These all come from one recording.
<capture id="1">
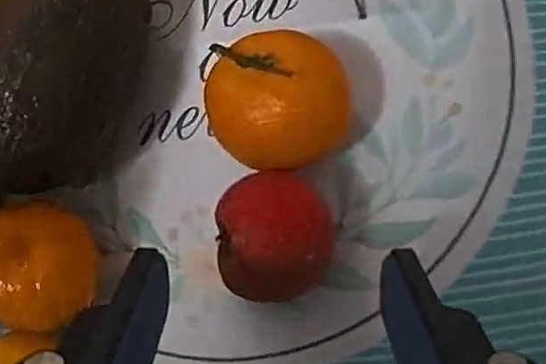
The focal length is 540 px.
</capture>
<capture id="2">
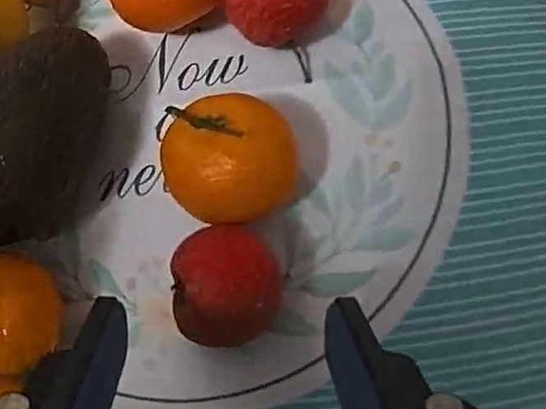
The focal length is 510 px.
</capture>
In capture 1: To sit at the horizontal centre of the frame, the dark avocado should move right.
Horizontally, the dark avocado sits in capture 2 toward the left.
